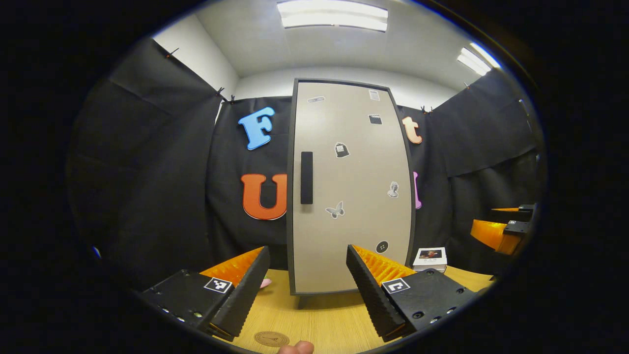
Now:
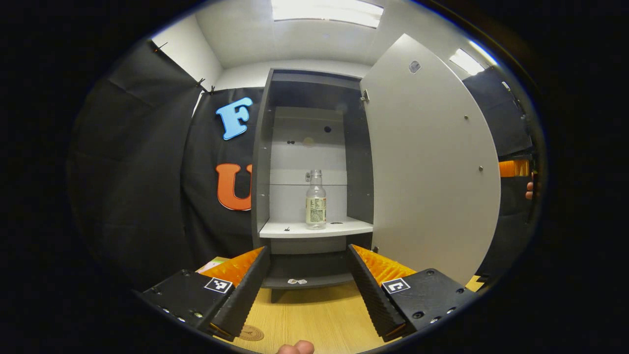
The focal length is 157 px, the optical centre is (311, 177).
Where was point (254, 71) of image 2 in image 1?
[272, 79]
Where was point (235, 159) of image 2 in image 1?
[260, 169]
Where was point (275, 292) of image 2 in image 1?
[302, 299]
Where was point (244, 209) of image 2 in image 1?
[270, 218]
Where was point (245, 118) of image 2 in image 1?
[269, 128]
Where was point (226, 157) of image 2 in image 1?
[251, 167]
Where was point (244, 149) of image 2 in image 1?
[269, 159]
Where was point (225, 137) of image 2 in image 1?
[249, 148]
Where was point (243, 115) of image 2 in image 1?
[266, 125]
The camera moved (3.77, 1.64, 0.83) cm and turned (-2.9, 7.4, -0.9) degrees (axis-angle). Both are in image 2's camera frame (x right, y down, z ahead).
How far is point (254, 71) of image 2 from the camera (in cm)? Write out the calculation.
In image 1: (272, 79)
Lens distortion: too large to triangulate
Depth: about 145.0 cm
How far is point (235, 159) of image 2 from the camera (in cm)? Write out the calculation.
In image 1: (260, 169)
Lens distortion: too large to triangulate
Depth: about 85.4 cm
